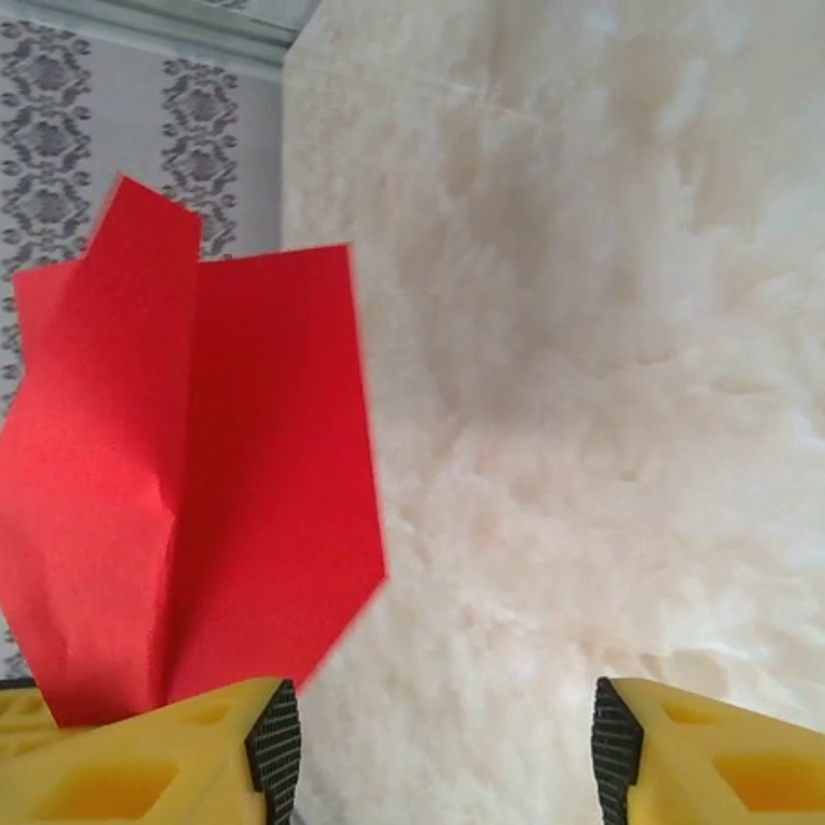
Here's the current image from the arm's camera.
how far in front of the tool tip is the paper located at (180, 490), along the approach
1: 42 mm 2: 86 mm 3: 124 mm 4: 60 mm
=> 2: 86 mm
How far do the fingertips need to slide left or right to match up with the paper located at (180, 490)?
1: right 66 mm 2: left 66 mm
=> 2: left 66 mm
